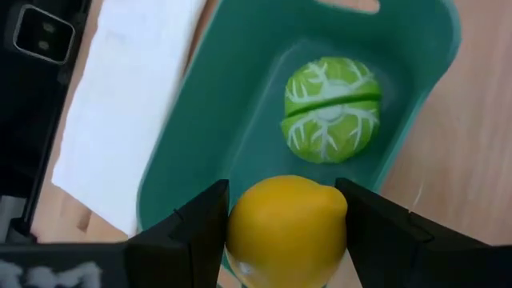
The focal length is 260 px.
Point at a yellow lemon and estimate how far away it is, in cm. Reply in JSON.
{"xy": [286, 239], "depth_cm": 7.7}
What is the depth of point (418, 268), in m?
0.057
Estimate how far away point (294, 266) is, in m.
0.077
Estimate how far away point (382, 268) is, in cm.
7.1
